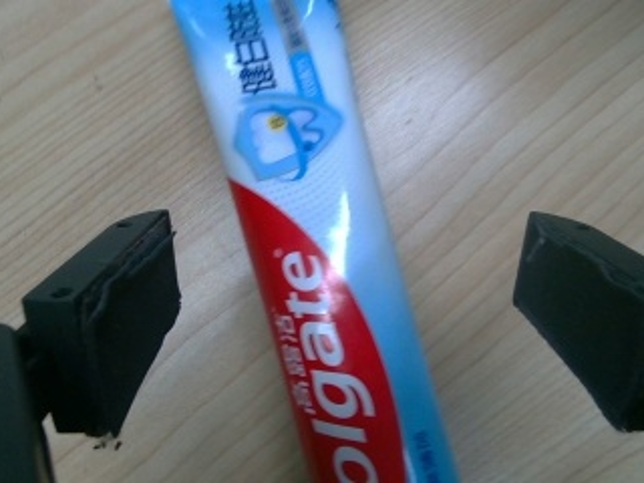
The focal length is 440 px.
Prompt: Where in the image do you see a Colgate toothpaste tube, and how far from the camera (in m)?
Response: (320,262), 0.113 metres

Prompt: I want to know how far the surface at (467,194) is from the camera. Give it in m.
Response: Approximately 0.146 metres

